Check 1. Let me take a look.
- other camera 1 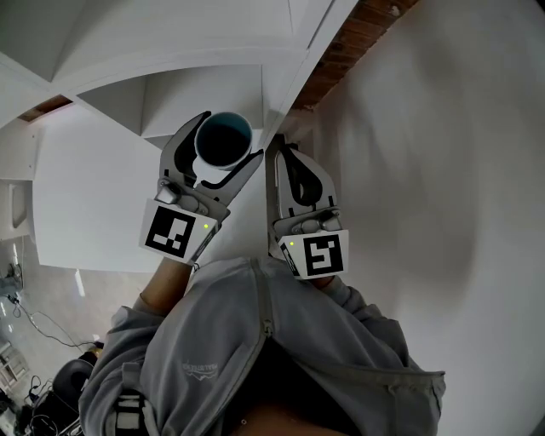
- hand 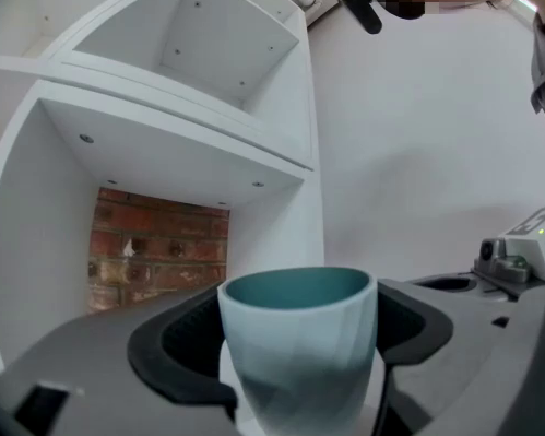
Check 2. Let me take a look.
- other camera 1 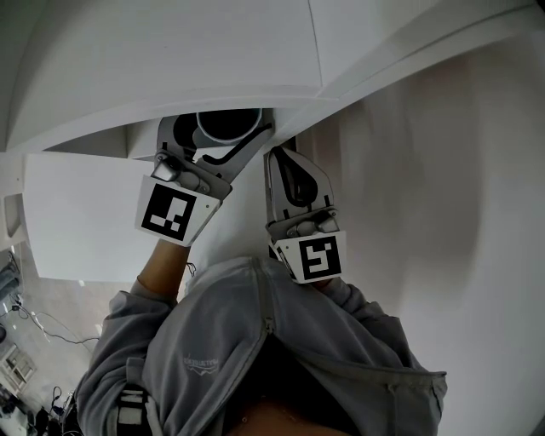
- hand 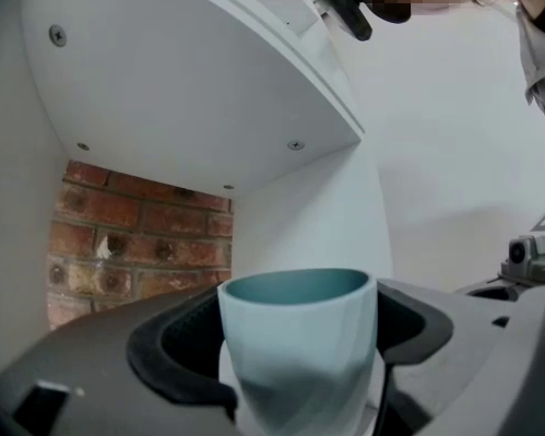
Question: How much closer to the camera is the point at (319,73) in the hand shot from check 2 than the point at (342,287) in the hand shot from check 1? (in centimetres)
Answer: 3.0cm

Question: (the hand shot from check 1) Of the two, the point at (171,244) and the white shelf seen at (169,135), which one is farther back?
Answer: the point at (171,244)

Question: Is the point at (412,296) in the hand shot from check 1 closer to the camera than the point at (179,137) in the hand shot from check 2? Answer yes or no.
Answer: yes

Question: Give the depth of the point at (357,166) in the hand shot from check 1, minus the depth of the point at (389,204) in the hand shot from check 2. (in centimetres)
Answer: 10.8cm

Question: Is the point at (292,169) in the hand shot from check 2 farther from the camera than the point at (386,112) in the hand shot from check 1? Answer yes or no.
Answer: no

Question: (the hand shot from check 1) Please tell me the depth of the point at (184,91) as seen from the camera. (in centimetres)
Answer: 10.7cm

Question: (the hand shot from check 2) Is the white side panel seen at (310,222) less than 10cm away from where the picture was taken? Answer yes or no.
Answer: no

